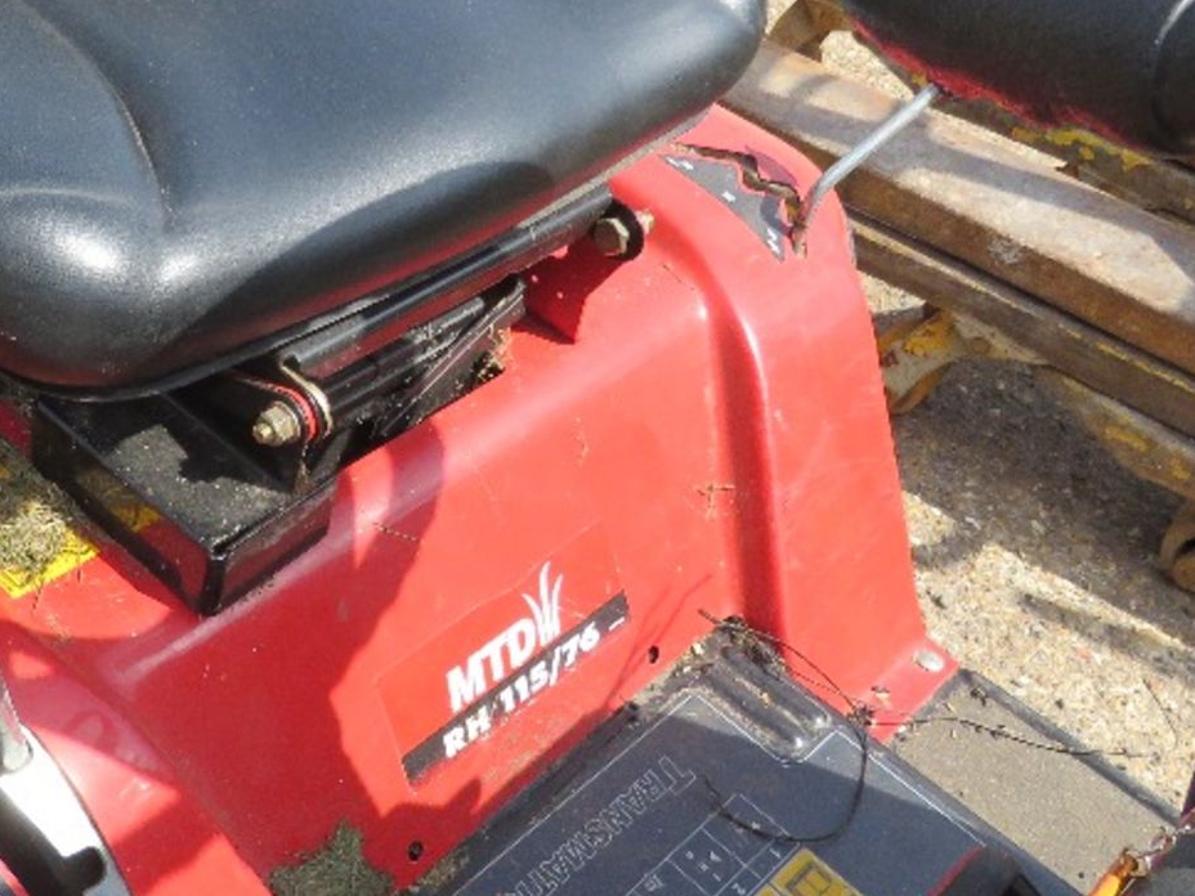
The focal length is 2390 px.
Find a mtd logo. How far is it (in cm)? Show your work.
Pixel: (504, 657)
Endpoints: (399, 738), (611, 568)
Apparent span = sqrt((611 - 399)^2 + (738 - 568)^2) = 272 px
Actual span ≈ 14.2 cm
Depth = focal length * actual span / apparent span = 2390 * 14.2 / 272 = 124.8 cm
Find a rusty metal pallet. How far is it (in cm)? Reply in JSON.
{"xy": [1146, 291], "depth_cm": 169.6}
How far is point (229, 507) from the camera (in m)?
1.104
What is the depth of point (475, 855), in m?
1.254
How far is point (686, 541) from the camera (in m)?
1.342
